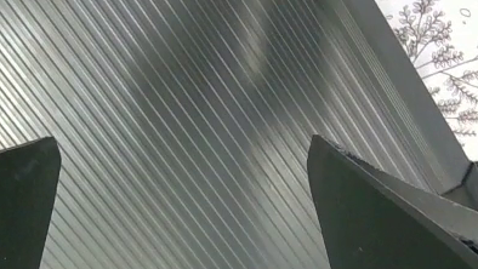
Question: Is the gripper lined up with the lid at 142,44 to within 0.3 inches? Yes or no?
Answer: no

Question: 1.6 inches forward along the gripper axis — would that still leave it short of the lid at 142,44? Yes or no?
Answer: yes

